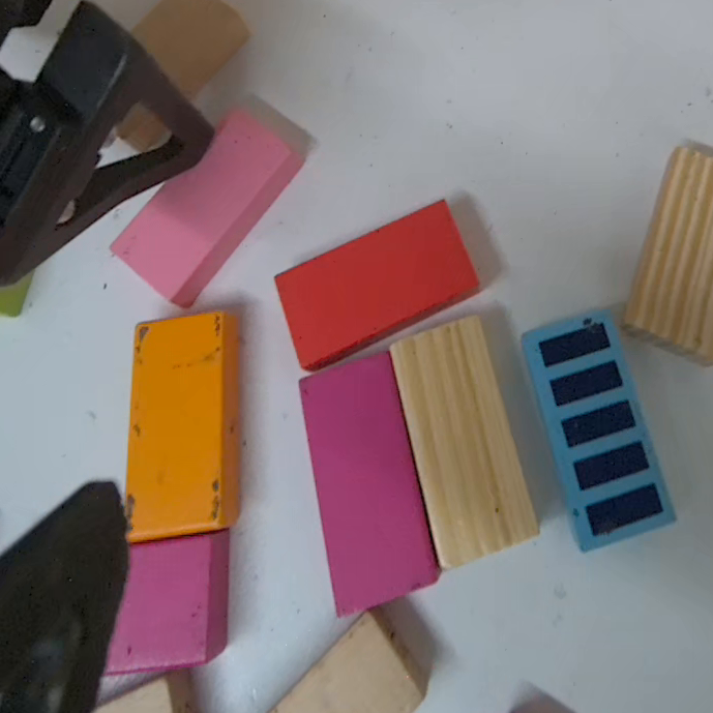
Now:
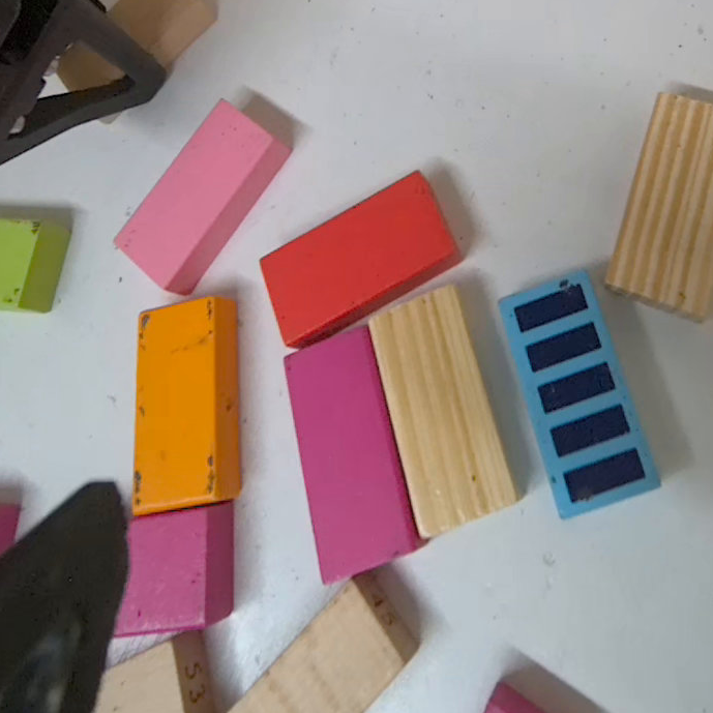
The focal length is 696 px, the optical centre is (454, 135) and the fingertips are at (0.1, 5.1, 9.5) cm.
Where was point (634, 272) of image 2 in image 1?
[654, 315]
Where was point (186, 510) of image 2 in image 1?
[186, 538]
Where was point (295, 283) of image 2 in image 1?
[311, 303]
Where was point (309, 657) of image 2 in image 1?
[322, 692]
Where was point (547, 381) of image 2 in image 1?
[571, 416]
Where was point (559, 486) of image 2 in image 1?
[581, 519]
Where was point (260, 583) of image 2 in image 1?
[256, 616]
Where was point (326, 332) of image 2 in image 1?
[341, 356]
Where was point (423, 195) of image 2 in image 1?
[446, 224]
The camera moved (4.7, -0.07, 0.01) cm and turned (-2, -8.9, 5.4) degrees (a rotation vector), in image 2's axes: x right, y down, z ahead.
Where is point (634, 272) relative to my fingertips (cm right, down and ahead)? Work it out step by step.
In image 1: (654, 315)
Lens distortion: small
Corrected for the turn = (654, 315) rotated by (2, 8.9, -5.4) degrees = (791, 274)
Parallax in x = 791 − 634 = 157 px
Pixels from centre = 791 − 454 = 337 px
Depth = (focal length × move right − pixels from centre × move ahead) / parallax = (696 × 4.7 − 337 × 0.01) / 157 = (3271.2 − 3.37) / 157 = 3267.83 / 157 = 20.8 cm
Right of the camera ≈ 5.4 cm
Down from the camera ≈ 3.8 cm
Offset = (right, down, depth) − fingertips = (5.4, 3.8, 20.8) − (0.1, 5.1, 9.5) = (5.3, -1.3, 11.3) cm
Between the fingers? no
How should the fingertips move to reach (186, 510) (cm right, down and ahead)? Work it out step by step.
In image 1: (186, 538)
Lens distortion: small
Corrected for the turn = (186, 538) rotated by (2, 8.9, -5.4) degrees = (343, 508)
Parallax in x = 343 − 186 = 157 px
Pixels from centre = 343 − 454 = -111 px
Depth = (focal length × move right − pixels from centre × move ahead) / parallax = (696 × 4.7 − (-111) × 0.01) / 157 = (3271.2 − (-1.11)) / 157 = 3272.31 / 157 = 20.8 cm
Right of the camera ≈ -8.0 cm
Down from the camera ≈ 10.5 cm
Offset = (right, down, depth) − fingertips = (-8.0, 10.5, 20.8) − (0.1, 5.1, 9.5) = (-8.1, 5.4, 11.3) cm
Between the fingers? no
